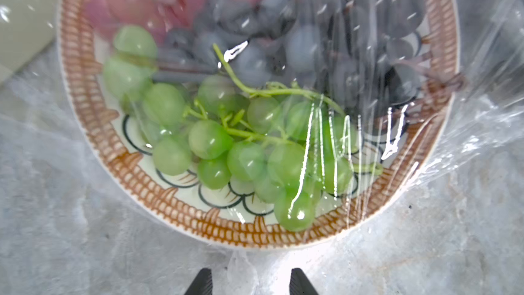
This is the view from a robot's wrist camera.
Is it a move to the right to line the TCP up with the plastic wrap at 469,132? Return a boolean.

true

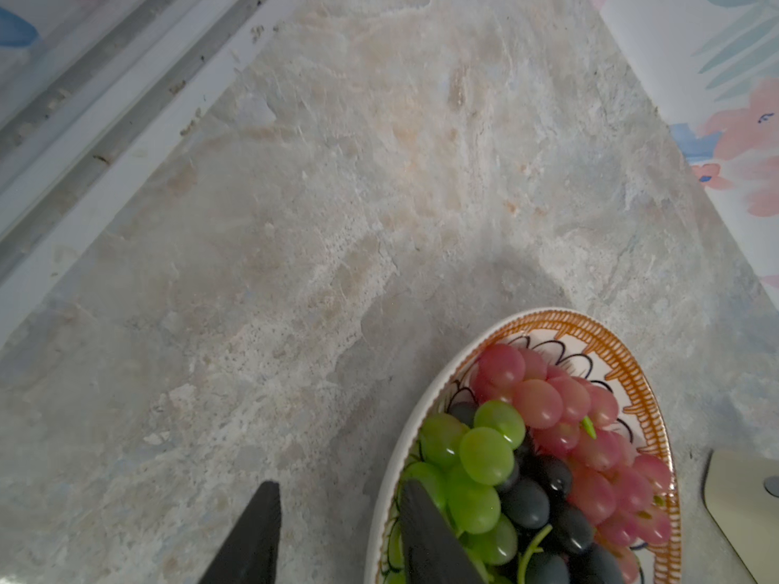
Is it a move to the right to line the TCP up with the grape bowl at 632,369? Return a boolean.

true

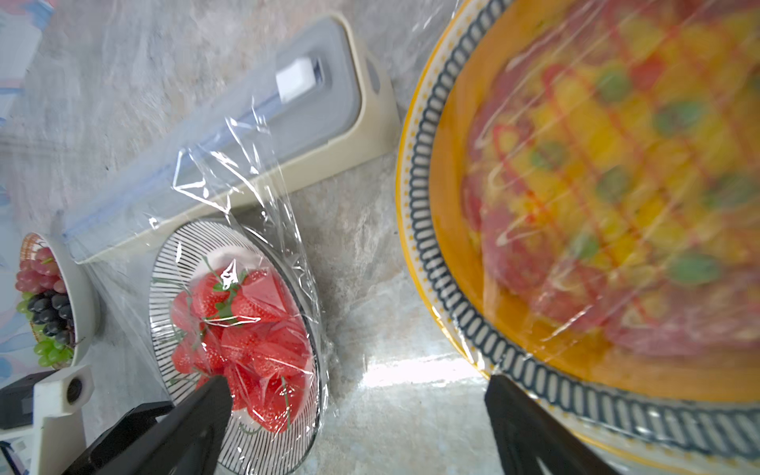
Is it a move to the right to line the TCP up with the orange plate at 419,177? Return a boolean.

true

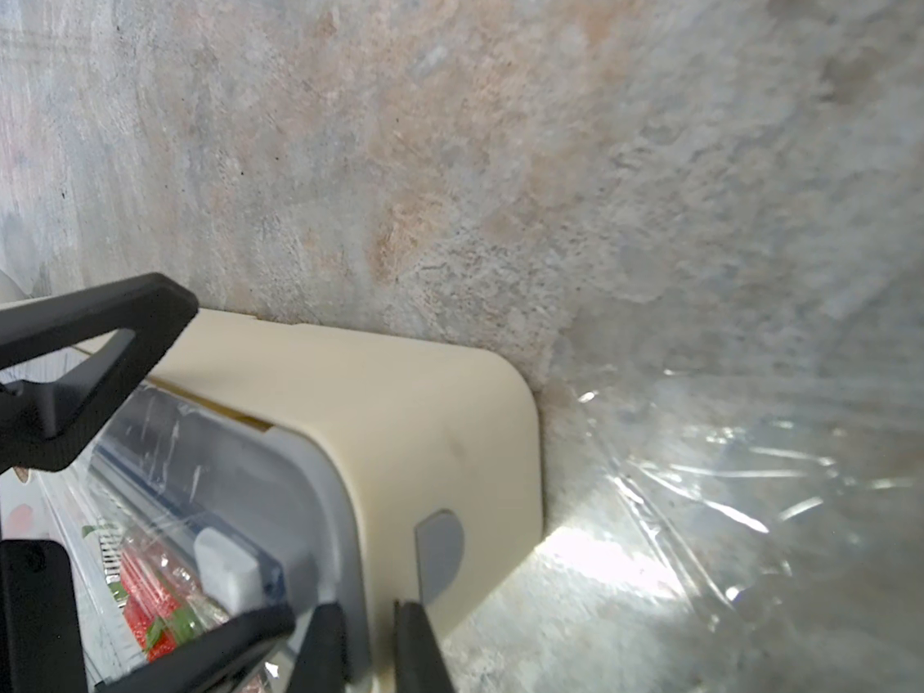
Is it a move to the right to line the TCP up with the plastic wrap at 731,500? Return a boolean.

true

